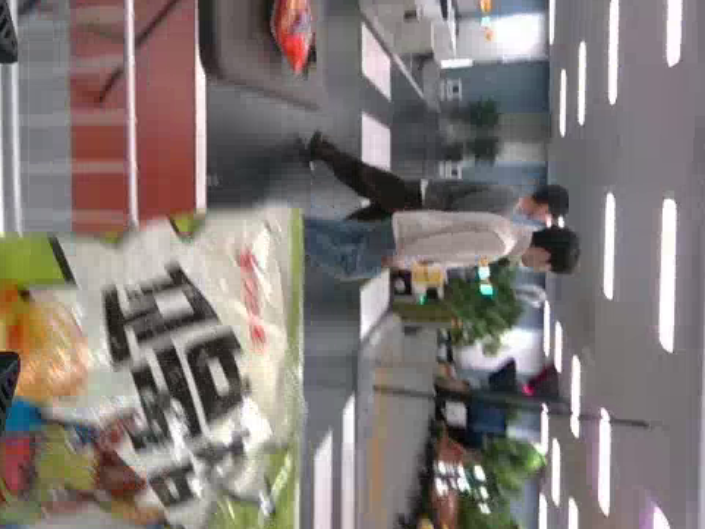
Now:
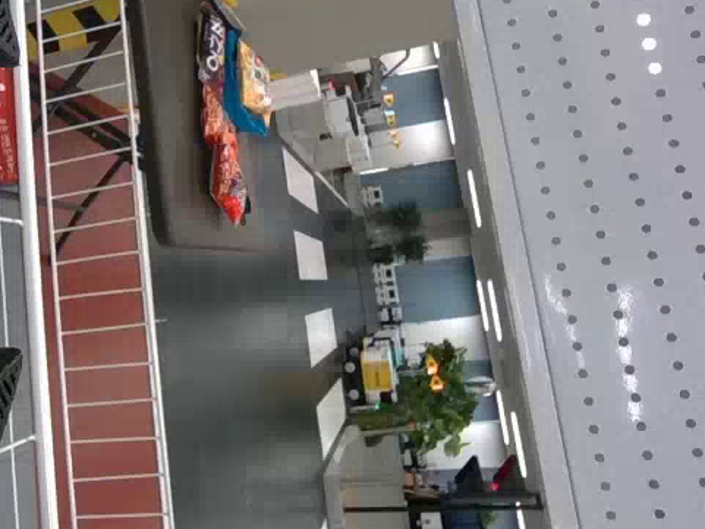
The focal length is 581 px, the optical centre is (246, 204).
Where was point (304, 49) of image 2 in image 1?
out of view
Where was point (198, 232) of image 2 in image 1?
[254, 75]
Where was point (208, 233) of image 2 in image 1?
[265, 78]
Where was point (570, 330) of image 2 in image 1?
out of view
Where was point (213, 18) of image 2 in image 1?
out of view
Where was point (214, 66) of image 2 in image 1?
out of view
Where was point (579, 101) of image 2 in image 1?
out of view
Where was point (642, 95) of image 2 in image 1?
out of view
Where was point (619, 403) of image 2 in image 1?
out of view
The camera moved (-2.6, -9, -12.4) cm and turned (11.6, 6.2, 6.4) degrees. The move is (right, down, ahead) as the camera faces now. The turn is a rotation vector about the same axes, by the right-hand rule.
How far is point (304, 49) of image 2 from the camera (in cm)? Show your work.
Match in image 1: out of view, so can't triangulate
Depth by eye ≈ 222.6 cm
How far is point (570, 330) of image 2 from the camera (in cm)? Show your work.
Match in image 1: out of view, so can't triangulate
Depth by eye ≈ 34.3 cm
